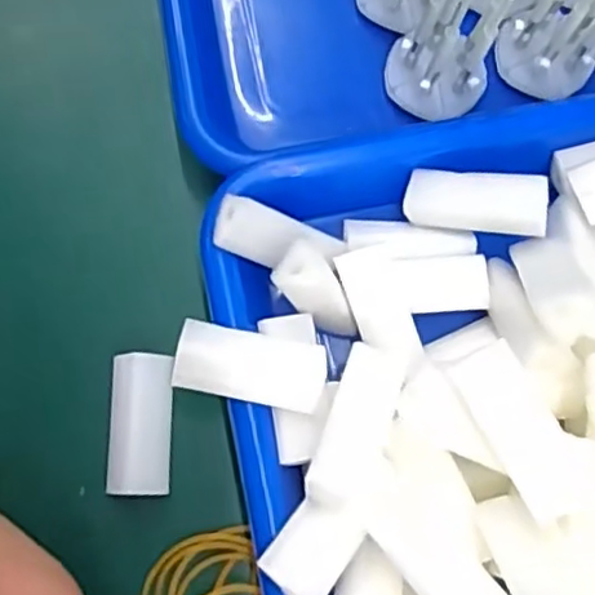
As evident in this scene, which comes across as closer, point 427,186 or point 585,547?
point 585,547

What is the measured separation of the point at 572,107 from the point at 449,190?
0.194ft

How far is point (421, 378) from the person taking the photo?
9.09 inches

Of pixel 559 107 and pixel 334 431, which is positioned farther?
pixel 559 107

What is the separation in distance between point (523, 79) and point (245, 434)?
6.91 inches

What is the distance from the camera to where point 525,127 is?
0.272 m

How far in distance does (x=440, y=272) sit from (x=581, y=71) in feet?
0.346

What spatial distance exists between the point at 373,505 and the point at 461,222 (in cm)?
9.8

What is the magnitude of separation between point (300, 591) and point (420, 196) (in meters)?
0.129

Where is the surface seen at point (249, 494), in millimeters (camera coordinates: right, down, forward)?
(-15, 58, 243)

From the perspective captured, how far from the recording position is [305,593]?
0.230 metres

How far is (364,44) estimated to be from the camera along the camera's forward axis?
304 millimetres

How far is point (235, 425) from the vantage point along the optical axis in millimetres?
244

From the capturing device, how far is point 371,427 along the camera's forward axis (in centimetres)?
23.8

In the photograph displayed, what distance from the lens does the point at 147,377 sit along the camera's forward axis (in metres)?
0.265

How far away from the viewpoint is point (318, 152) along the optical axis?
0.263m

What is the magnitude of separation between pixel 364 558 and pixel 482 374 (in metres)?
0.064

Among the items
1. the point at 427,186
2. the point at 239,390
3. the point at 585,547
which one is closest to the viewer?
the point at 585,547

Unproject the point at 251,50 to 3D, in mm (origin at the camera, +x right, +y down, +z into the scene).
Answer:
(-19, -103, 305)

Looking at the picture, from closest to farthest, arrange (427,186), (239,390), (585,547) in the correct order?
(585,547) → (239,390) → (427,186)

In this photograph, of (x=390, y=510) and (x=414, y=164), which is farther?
(x=414, y=164)

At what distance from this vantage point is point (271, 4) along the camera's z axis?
310mm

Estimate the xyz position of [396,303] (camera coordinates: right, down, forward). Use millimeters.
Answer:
(33, 1, 262)
